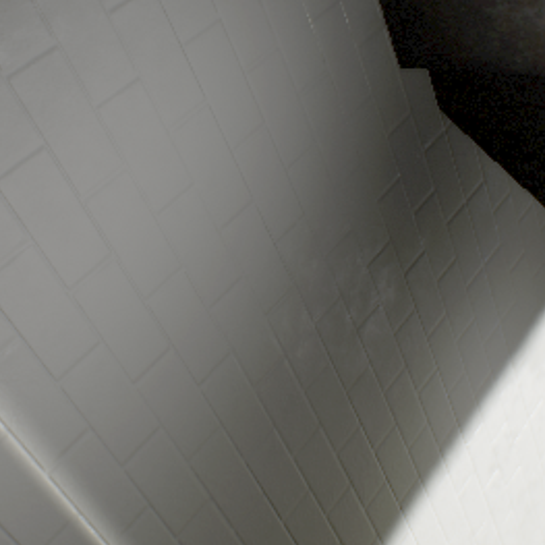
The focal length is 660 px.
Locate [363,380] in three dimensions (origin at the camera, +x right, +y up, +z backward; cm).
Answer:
(36, -41, -290)

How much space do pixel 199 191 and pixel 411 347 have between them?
1.44 meters

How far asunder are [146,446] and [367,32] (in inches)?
63.3

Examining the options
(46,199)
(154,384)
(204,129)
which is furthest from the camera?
(154,384)

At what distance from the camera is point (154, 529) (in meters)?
2.32

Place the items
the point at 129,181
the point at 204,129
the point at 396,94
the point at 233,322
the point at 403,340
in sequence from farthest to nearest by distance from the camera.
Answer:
the point at 403,340 → the point at 396,94 → the point at 233,322 → the point at 204,129 → the point at 129,181

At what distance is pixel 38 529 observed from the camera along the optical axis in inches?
78.7

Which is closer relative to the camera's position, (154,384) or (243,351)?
(154,384)

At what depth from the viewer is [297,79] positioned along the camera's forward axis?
2183mm

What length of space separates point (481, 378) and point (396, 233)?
1.18 m

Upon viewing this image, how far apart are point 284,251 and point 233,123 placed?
534 millimetres

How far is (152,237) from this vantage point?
1966 millimetres

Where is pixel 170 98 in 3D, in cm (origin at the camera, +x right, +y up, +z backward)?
(-30, 51, -186)

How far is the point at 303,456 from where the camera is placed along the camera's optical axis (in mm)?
2761

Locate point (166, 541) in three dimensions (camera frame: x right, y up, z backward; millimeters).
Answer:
(-363, -859, -2371)

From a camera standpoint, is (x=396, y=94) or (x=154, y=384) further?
(x=396, y=94)

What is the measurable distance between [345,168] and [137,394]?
1.08 m

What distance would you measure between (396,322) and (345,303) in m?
0.38

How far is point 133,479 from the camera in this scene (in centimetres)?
219

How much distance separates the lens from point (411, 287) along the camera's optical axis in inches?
117

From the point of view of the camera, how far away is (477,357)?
352 cm

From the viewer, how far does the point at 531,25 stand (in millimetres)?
2035
